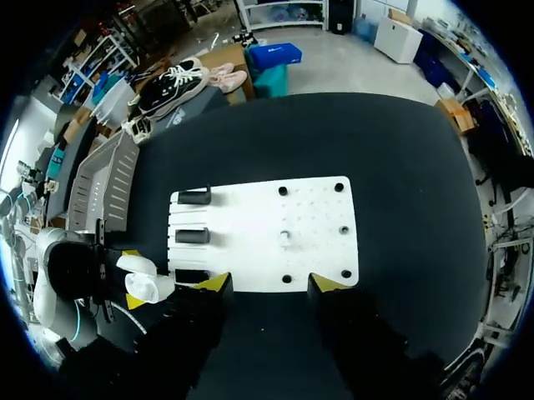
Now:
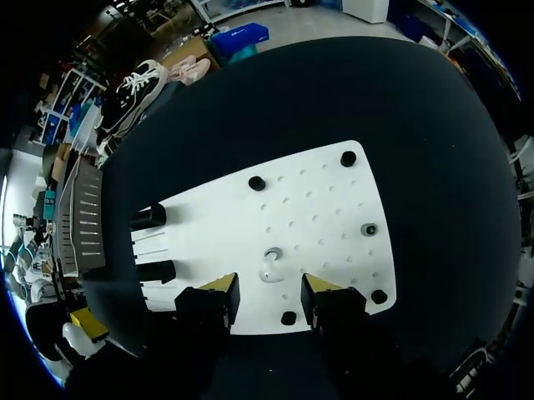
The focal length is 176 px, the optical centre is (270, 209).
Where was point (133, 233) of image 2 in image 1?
[172, 206]
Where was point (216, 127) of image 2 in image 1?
[259, 146]
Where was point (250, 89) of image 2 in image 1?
[286, 125]
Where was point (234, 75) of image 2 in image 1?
[275, 108]
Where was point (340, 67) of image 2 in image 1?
[351, 121]
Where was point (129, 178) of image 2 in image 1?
[174, 163]
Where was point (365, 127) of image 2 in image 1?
[355, 168]
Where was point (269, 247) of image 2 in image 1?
[283, 230]
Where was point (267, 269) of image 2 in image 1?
[280, 242]
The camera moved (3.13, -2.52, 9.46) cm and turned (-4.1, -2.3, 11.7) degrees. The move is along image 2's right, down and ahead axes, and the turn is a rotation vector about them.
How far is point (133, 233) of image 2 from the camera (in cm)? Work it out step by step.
In image 1: (172, 206)
Lens distortion: too large to triangulate
Depth by eye ≈ 19.2 cm
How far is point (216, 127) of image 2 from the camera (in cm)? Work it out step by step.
In image 1: (259, 146)
Lens distortion: too large to triangulate
Depth by eye ≈ 18.3 cm
